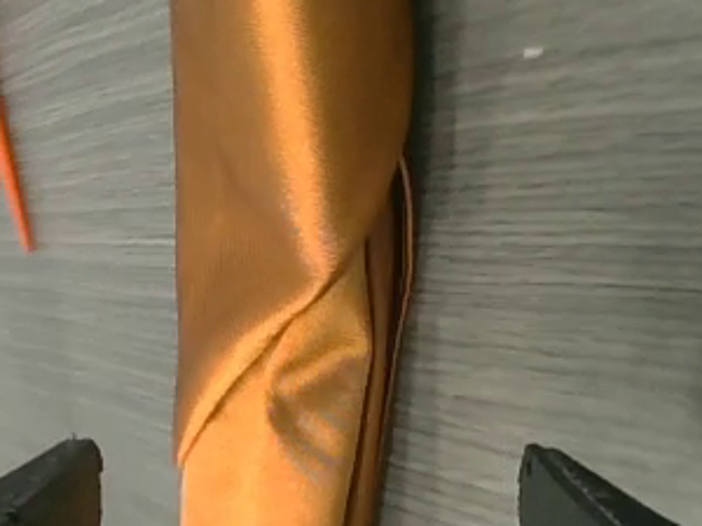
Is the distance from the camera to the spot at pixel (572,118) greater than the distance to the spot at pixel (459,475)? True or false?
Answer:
false
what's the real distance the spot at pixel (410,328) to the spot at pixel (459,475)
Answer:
3.5cm
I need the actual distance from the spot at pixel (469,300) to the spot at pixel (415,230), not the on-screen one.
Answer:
2.0cm
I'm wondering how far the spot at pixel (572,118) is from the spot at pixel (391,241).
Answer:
4.7cm
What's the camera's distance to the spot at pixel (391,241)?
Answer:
19.4cm
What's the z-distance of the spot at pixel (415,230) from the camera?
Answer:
19.8cm
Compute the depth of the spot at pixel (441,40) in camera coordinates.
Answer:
18.8cm
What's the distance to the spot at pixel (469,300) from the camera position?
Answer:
19.1cm
